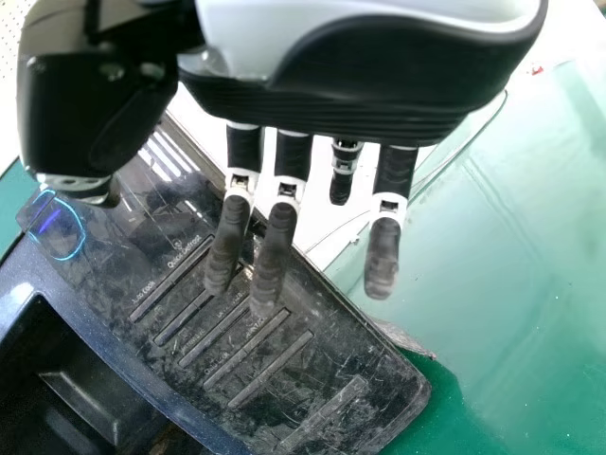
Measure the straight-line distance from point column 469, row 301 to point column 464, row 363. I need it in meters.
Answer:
0.061
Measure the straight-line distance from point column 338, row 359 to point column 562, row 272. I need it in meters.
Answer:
0.172
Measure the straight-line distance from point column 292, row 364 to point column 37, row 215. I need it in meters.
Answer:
0.164
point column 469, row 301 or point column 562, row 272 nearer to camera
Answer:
point column 562, row 272
